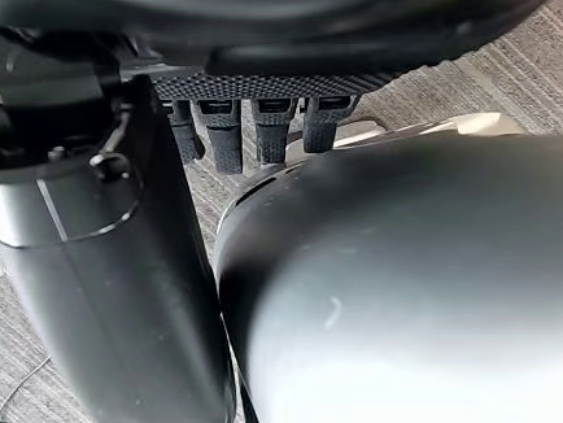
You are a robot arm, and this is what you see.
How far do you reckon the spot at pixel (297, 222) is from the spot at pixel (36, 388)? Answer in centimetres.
Around 83.8 centimetres.
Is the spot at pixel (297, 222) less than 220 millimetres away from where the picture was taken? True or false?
True.
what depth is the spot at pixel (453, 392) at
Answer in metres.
Around 0.058 metres.
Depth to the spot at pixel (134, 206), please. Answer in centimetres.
Around 5.5 centimetres.
